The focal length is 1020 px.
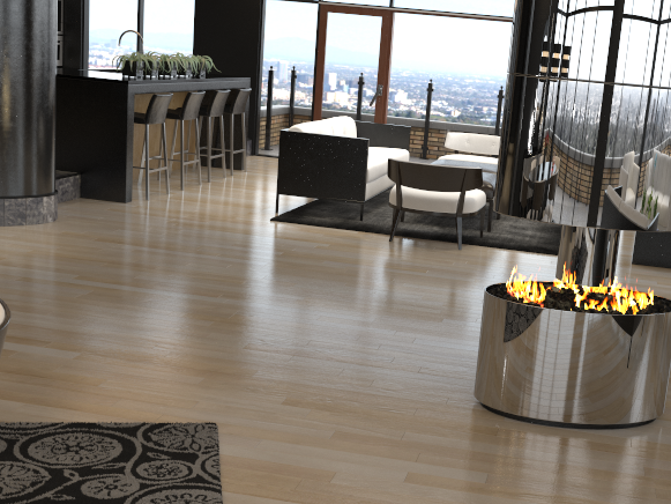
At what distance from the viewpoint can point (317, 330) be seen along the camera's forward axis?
18.5 feet

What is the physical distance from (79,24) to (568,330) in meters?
11.1

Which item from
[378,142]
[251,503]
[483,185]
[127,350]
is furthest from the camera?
[378,142]

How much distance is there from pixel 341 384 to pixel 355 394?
0.49 ft

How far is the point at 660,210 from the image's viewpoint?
4.18 metres

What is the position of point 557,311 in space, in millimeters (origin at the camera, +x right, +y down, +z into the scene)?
(938, 252, 4249)

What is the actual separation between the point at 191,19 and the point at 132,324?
8.84 m

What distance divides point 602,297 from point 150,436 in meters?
1.97

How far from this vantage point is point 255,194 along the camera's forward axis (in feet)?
33.9

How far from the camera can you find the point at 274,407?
4.41m

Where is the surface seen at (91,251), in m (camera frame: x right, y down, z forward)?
(-1.67, 0.00, 7.22)

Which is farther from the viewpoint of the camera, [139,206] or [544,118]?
[139,206]

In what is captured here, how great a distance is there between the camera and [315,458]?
389cm

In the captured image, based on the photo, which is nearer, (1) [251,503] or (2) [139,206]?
(1) [251,503]

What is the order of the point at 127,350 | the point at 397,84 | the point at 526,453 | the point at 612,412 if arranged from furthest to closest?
the point at 397,84
the point at 127,350
the point at 612,412
the point at 526,453

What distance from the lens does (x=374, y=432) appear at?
4185 millimetres

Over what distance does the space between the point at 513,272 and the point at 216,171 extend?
7698 mm

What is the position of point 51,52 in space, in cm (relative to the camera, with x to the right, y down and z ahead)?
(-211, -149, 791)

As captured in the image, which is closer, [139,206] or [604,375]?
[604,375]

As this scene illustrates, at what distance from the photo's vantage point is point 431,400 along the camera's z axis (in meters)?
4.61

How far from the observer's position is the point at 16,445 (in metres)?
3.83

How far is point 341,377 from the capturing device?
486 centimetres

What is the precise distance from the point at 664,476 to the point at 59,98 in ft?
22.5
